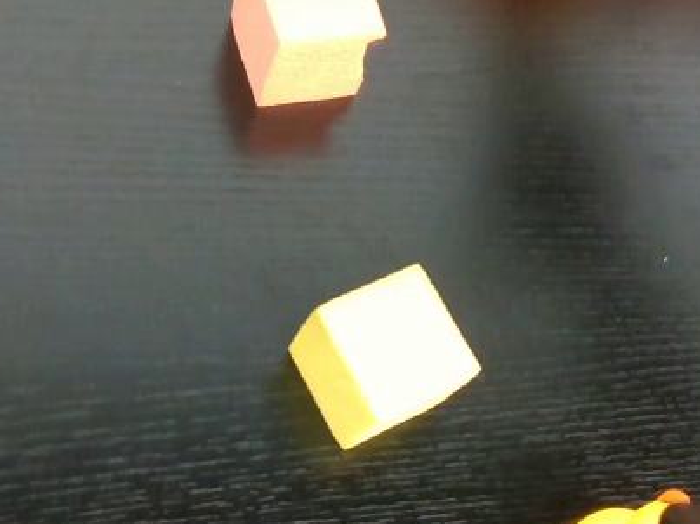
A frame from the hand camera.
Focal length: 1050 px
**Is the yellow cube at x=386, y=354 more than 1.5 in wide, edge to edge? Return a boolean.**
True

